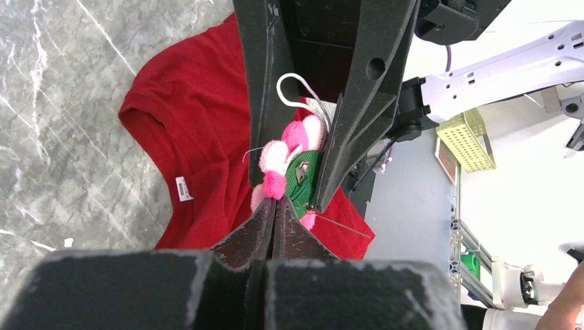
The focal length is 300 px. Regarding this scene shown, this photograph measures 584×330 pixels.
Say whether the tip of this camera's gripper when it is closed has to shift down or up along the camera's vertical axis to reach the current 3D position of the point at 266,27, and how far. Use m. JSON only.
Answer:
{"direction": "up", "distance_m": 0.085}

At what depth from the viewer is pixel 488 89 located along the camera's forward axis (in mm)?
384

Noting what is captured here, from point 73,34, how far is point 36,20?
0.03 meters

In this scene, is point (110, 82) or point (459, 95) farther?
point (459, 95)

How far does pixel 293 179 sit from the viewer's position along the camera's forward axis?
146 mm

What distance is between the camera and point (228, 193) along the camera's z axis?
1.079 feet

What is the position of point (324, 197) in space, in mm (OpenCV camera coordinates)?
(18, 16, 159)

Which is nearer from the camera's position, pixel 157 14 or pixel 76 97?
pixel 76 97

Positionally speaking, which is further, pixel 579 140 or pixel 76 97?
pixel 579 140

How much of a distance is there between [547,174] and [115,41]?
4.555 ft

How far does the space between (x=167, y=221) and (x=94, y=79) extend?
15.3 cm

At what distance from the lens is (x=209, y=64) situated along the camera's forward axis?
14.19 inches

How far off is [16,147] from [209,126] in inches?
6.49

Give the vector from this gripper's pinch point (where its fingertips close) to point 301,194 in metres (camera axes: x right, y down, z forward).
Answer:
(0.011, -0.003, 0.003)

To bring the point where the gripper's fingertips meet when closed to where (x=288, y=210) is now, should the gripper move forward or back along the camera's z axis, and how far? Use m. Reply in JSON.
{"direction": "back", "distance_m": 0.032}

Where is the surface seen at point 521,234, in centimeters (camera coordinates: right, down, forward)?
(97.3, 28.4, 124.0)

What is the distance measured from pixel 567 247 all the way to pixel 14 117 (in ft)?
7.54

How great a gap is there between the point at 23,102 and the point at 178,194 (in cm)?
14.7

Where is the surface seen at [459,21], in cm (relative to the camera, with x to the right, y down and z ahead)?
(12.2, -10.5, 21.2)

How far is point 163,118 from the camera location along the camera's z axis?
299mm

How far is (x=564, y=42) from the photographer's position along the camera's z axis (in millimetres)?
328

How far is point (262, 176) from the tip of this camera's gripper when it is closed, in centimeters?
2.5

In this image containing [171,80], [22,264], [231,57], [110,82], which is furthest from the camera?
[231,57]

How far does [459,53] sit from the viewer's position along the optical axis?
2.193 ft

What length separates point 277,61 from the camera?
156mm

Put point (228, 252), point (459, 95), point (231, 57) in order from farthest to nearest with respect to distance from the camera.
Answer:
point (459, 95)
point (231, 57)
point (228, 252)

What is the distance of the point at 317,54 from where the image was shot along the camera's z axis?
0.560ft
